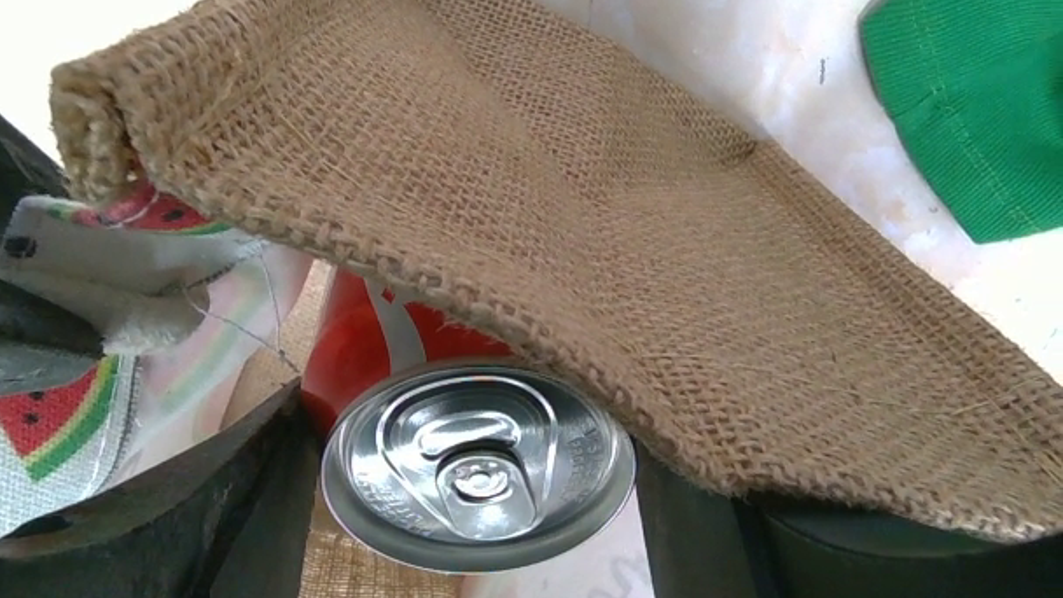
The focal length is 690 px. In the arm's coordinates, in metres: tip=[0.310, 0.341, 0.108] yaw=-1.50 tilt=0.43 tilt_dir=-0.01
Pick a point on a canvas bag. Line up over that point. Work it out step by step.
Canvas bag: pixel (373, 109)
Going straight down, the gripper lands at: (486, 392)
Offset right in the image ≈ -0.016 m
Offset up in the image ≈ 0.064 m
Image right, in the arm's axes = (cos(yaw), sin(yaw)) = (cos(-1.50), sin(-1.50)) = (0.071, -0.997)
Image up, in the arm's axes = (-sin(yaw), cos(yaw)) = (0.997, 0.071)
Move = offset right * image right + offset up * image up = -0.016 * (0.071, -0.997) + 0.064 * (0.997, 0.071) = (0.063, 0.020) m
Target = tip + move = (0.310, 0.341) + (0.063, 0.020) = (0.373, 0.361) m
Length of the move = sqrt(0.063^2 + 0.020^2) = 0.066 m
Lined up before moving (within 0.02 m)? 0.066 >= 0.02, so no
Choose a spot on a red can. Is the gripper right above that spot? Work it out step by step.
Red can: pixel (376, 333)
Going straight down, the gripper lands at: (486, 392)
Offset right in the image ≈ -0.018 m
Offset up in the image ≈ 0.029 m
Image right, in the arm's axes = (cos(yaw), sin(yaw)) = (cos(-1.50), sin(-1.50)) = (0.071, -0.997)
Image up, in the arm's axes = (-sin(yaw), cos(yaw)) = (0.997, 0.071)
Move = offset right * image right + offset up * image up = -0.018 * (0.071, -0.997) + 0.029 * (0.997, 0.071) = (0.028, 0.020) m
Target = tip + move = (0.310, 0.341) + (0.028, 0.020) = (0.338, 0.361) m
Length of the move = sqrt(0.028^2 + 0.020^2) = 0.034 m
Lined up (within 0.02 m)? 0.034 >= 0.02, so no
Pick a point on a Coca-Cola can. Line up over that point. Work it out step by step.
Coca-Cola can: pixel (471, 464)
Going straight down, the gripper lands at: (486, 392)
Offset right in the image ≈ -0.004 m
Offset up in the image ≈ 0.006 m (measured parallel to the ground, though from here the point appears below the landing spot)
Image right, in the arm's axes = (cos(yaw), sin(yaw)) = (cos(-1.50), sin(-1.50)) = (0.071, -0.997)
Image up, in the arm's axes = (-sin(yaw), cos(yaw)) = (0.997, 0.071)
Move = offset right * image right + offset up * image up = -0.004 * (0.071, -0.997) + 0.006 * (0.997, 0.071) = (0.006, 0.004) m
Target = tip + move = (0.310, 0.341) + (0.006, 0.004) = (0.316, 0.345) m
Length of the move = sqrt(0.006^2 + 0.004^2) = 0.007 m
Lined up before moving (within 0.02 m)? 0.007 < 0.02, so yes
